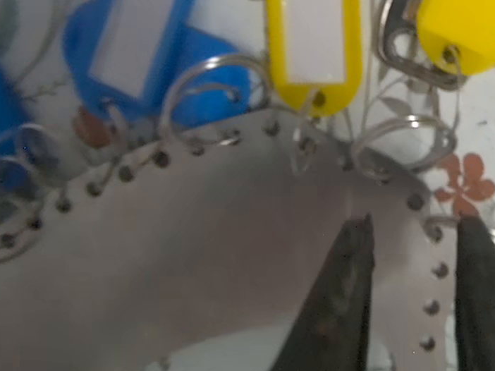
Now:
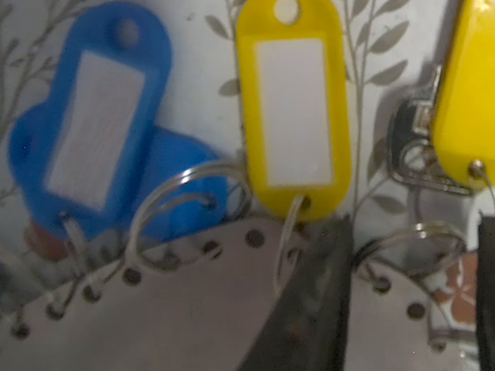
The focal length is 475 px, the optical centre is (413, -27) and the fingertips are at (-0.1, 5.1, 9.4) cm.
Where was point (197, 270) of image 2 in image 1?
[220, 155]
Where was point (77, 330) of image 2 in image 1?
[114, 206]
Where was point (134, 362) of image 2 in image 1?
[164, 231]
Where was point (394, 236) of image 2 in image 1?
[392, 127]
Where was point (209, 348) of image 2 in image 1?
[227, 226]
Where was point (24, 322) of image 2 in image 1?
[67, 198]
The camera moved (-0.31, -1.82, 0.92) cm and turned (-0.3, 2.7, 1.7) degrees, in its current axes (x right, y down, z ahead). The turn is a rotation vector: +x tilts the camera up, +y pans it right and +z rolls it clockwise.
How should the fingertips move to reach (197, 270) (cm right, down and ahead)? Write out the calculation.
In image 1: (220, 155)
Lens distortion: small
With the camera's turn undone = (220, 155) rotated by (0.3, -2.7, -1.7) degrees = (199, 162)
Parallax in y = 162 - 270 = -108 px
Pixels from centre = 162 - (-27) = 189 px
Depth = (focal length × move down - pixels from centre × move ahead) / parallax = (475 × (-1.82) - 189 × 0.92) / (-108) = (-864.5 - 173.88) / (-108) = -1038.38 / (-108) = 9.6 cm
Right of the camera ≈ -4.3 cm
Down from the camera ≈ 5.6 cm
Offset = (right, down, depth) - fingertips = (-4.3, 5.6, 9.6) - (-0.1, 5.1, 9.4) = (-4.2, 0.5, 0.2) cm
Between the fingers? maybe
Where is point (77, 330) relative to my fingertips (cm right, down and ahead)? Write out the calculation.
In image 1: (114, 206)
Lens distortion: small
With the camera's turn undone = (114, 206) rotated by (0.3, -2.7, -1.7) degrees = (90, 220)
Parallax in y = 220 - 330 = -110 px
Pixels from centre = 220 - (-27) = 247 px
Depth = (focal length × move down - pixels from centre × move ahead) / parallax = (475 × (-1.82) - 247 × 0.92) / (-110) = (-864.5 - 227.24) / (-110) = -1091.74 / (-110) = 9.9 cm
Right of the camera ≈ -7.0 cm
Down from the camera ≈ 7.0 cm
Offset = (right, down, depth) - fingertips = (-7.0, 7.0, 9.9) - (-0.1, 5.1, 9.4) = (-6.9, 1.9, 0.5) cm
Between the fingers? no
